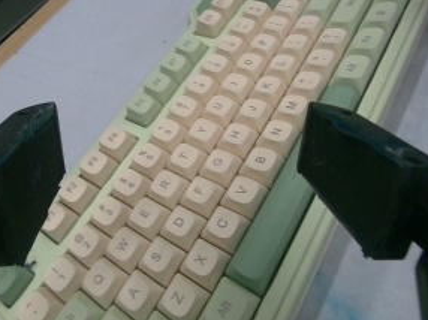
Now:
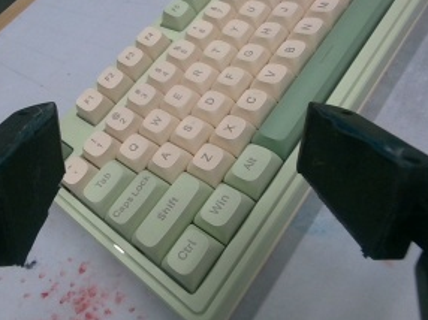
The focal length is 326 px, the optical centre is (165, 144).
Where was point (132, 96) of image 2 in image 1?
[96, 213]
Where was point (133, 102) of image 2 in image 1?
[98, 221]
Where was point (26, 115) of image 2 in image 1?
on the gripper
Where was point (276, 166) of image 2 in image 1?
[253, 309]
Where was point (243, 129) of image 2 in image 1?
[215, 262]
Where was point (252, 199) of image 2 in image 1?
out of view
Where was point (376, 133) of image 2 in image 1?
on the gripper
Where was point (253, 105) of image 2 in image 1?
[225, 231]
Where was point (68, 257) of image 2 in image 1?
out of view
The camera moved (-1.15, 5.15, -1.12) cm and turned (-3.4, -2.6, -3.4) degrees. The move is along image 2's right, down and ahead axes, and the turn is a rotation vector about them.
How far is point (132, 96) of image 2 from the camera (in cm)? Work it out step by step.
Match in image 1: (96, 213)
Lens distortion: small
With the camera's turn undone = (96, 213) rotated by (3.4, 2.6, 3.4) degrees = (109, 189)
Parallax in y = 189 - 96 = 93 px
Pixels from centre = 189 - 144 = 45 px
Depth = (focal length * move down - pixels from centre * move ahead) / parallax = (326 * 5.15 - 45 * (-1.12)) / 93 = (1678.9 - (-50.4)) / 93 = 1729.3 / 93 = 18.6 cm
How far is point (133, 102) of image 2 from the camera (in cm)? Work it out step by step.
Match in image 1: (98, 221)
Lens distortion: small
With the camera's turn undone = (98, 221) rotated by (3.4, 2.6, 3.4) degrees = (110, 197)
Parallax in y = 197 - 102 = 95 px
Pixels from centre = 197 - 144 = 53 px
Depth = (focal length * move down - pixels from centre * move ahead) / parallax = (326 * 5.15 - 53 * (-1.12)) / 95 = (1678.9 - (-59.36)) / 95 = 1738.26 / 95 = 18.3 cm
